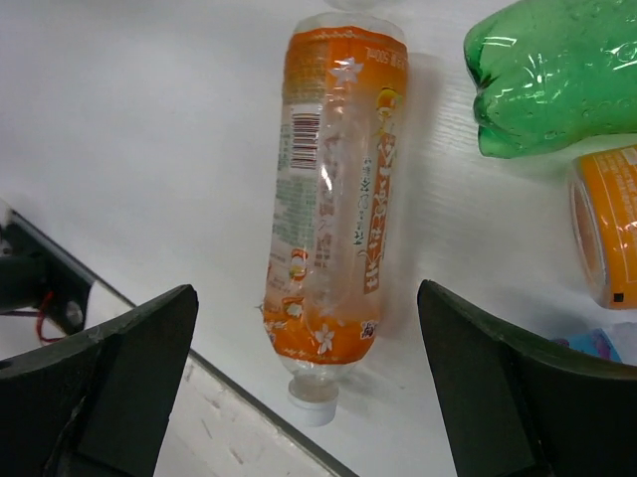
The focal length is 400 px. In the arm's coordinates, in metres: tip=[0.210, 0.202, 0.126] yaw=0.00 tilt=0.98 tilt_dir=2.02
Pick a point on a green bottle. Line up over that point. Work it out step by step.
Green bottle: at (551, 64)
Going straight down, the gripper lands at: (407, 267)
Gap right in the picture ≈ 0.079 m
Gap up in the picture ≈ 0.081 m
Picture right, in the arm's axes = (cos(yaw), sin(yaw)) = (cos(0.00), sin(0.00)) = (1.000, 0.000)
Picture up, in the arm's axes = (-sin(yaw), cos(yaw)) = (0.000, 1.000)
Move = gap right × picture right + gap up × picture up = 0.079 × (1.000, 0.000) + 0.081 × (0.000, 1.000) = (0.079, 0.081) m
New position = tip + move = (0.210, 0.202) + (0.079, 0.081) = (0.289, 0.283) m
Length of the move = √(0.079² + 0.081²) = 0.113 m
Lined up before moving (within 0.02 m)? 0.113 ≥ 0.02, so no
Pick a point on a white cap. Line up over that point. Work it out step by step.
White cap: at (315, 407)
Going straight down, the gripper lands at: (407, 267)
Gap right in the picture ≈ -0.040 m
Gap up in the picture ≈ -0.079 m
Picture right, in the arm's axes = (cos(yaw), sin(yaw)) = (cos(0.00), sin(0.00)) = (1.000, 0.000)
Picture up, in the arm's axes = (-sin(yaw), cos(yaw)) = (0.000, 1.000)
Move = gap right × picture right + gap up × picture up = -0.040 × (1.000, 0.000) + (-0.079) × (0.000, 1.000) = (-0.040, -0.079) m
New position = tip + move = (0.210, 0.202) + (-0.040, -0.079) = (0.170, 0.123) m
Length of the move = √((-0.040)² + (-0.079)²) = 0.089 m
Lined up before moving (within 0.02 m)? 0.089 ≥ 0.02, so no
